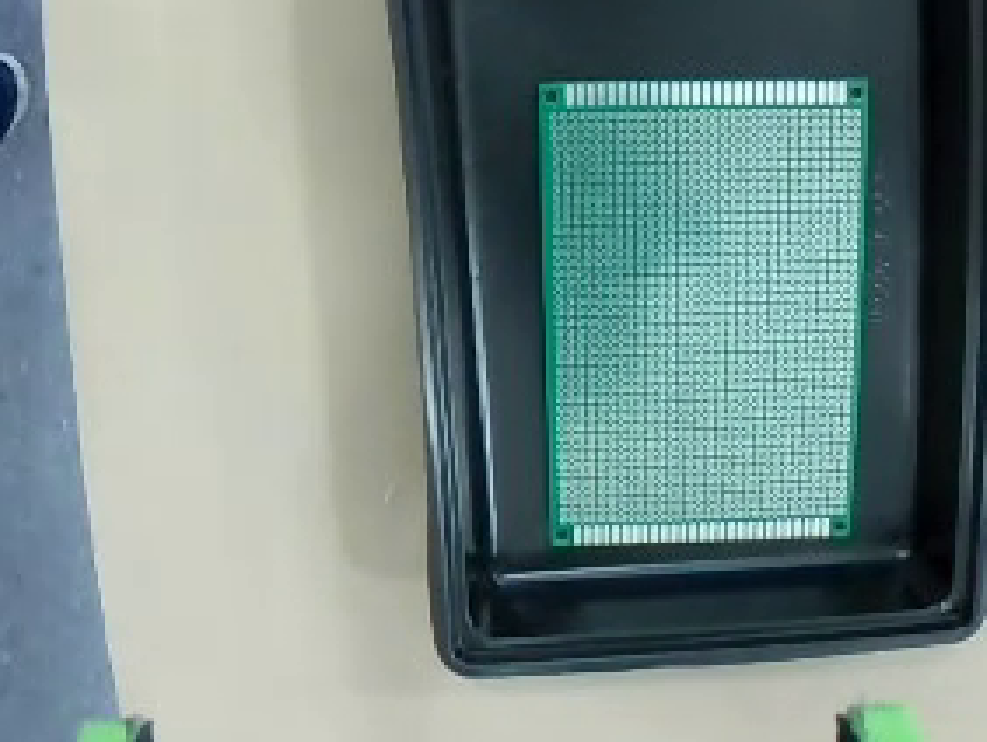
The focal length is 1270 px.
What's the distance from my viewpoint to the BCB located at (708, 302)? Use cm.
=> Its depth is about 30.9 centimeters.
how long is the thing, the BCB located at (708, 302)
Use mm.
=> around 118 millimeters
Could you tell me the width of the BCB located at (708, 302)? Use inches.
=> It's about 3.2 inches across.
